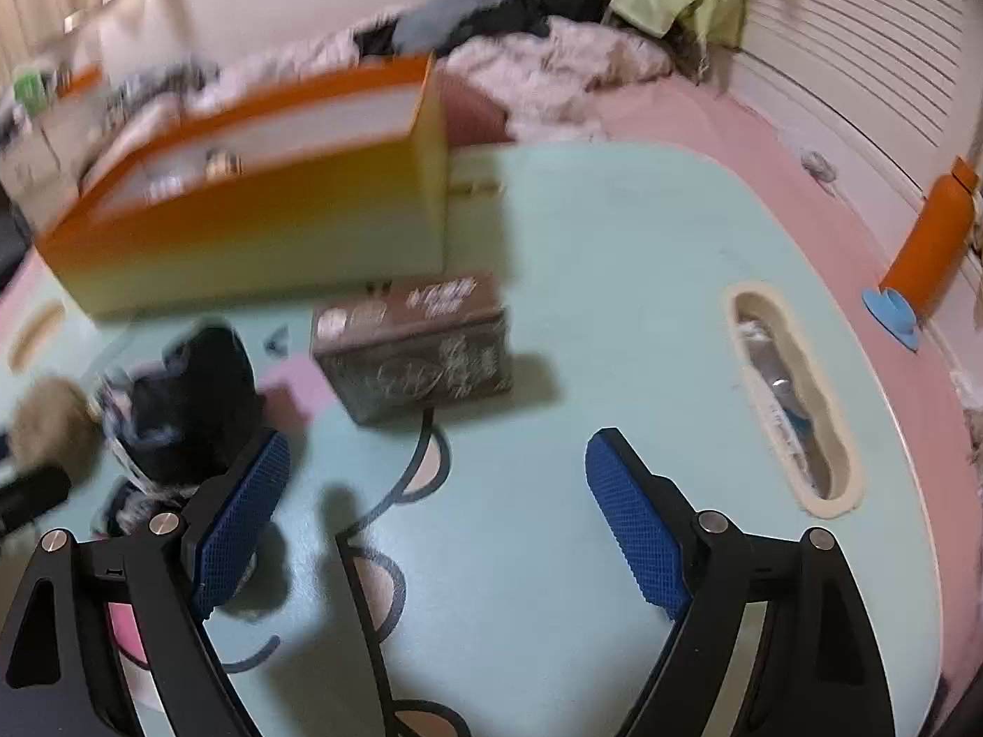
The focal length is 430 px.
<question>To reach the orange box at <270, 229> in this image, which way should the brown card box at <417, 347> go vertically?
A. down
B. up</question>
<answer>B.</answer>
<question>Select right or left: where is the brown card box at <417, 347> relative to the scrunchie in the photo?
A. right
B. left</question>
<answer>A.</answer>
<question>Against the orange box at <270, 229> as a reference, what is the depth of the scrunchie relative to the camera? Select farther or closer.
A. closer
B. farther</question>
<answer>A.</answer>
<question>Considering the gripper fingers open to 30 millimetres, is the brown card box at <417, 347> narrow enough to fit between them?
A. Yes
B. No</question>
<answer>B.</answer>
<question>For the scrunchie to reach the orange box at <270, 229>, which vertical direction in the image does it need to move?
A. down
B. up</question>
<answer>B.</answer>
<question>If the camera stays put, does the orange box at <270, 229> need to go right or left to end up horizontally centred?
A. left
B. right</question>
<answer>B.</answer>
